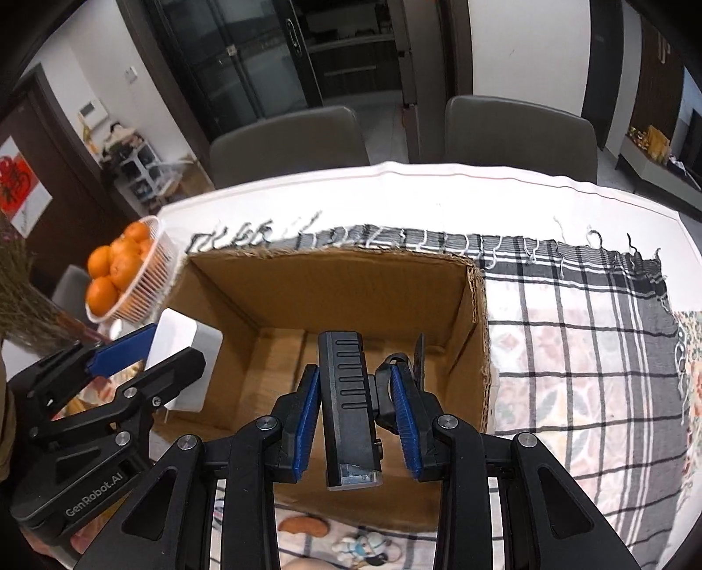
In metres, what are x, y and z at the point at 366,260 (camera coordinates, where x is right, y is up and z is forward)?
(0.007, 0.026, 0.165)

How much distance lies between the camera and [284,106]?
113.6cm

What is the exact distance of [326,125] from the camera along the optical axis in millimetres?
433

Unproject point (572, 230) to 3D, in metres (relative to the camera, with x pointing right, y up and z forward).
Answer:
(0.340, 0.112, 0.312)

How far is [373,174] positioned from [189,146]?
148.4 cm

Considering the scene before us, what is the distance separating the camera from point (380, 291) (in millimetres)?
191

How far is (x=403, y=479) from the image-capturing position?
0.205m

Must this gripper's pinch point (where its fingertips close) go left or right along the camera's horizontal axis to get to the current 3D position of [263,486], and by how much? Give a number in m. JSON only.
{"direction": "left", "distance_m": 0.024}

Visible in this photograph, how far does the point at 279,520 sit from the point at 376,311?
246mm

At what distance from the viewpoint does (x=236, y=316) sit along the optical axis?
0.275m

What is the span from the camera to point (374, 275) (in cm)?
17.5

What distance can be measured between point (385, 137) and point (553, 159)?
5.821ft

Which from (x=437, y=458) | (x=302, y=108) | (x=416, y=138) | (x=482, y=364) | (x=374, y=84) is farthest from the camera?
(x=374, y=84)

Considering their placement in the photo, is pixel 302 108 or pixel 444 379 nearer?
pixel 444 379

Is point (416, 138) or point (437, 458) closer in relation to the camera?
point (437, 458)

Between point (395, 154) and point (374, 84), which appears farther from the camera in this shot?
point (374, 84)

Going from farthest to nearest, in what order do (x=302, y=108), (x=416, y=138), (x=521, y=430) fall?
(x=416, y=138) > (x=302, y=108) > (x=521, y=430)

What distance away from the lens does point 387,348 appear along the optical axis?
27.4 centimetres

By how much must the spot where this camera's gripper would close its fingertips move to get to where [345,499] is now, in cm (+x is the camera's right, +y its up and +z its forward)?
(-0.7, -8.5, 0.6)

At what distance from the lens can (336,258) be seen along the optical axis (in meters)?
0.169

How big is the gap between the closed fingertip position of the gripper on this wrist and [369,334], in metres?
0.142

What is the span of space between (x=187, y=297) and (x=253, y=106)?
57.88 inches

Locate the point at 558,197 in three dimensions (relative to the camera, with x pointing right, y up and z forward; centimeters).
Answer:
(35.8, 18.3, 35.0)

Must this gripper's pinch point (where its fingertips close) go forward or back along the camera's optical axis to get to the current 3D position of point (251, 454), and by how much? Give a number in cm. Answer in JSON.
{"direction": "back", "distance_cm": 6.6}

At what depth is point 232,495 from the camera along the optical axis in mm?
48

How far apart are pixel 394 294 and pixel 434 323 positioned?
5.3 centimetres

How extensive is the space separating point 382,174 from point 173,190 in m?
1.466
